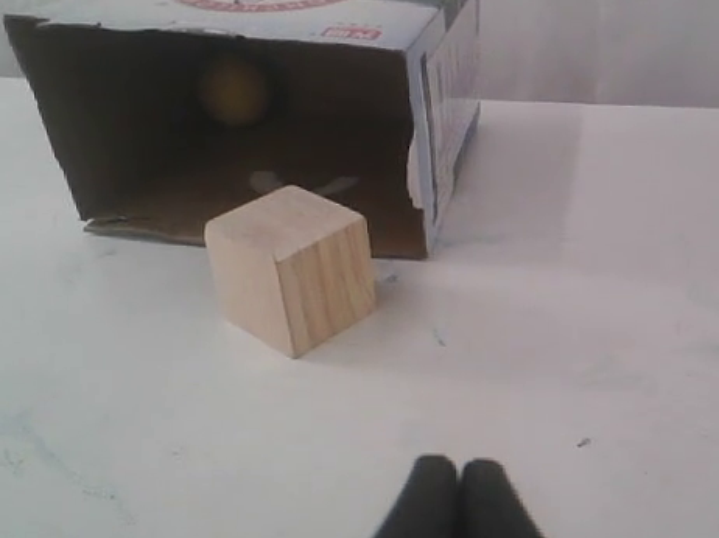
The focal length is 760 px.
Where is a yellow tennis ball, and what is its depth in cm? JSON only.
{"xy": [232, 86], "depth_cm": 62.2}
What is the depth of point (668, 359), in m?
0.391
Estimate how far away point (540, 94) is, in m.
0.764
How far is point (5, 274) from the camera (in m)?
0.476
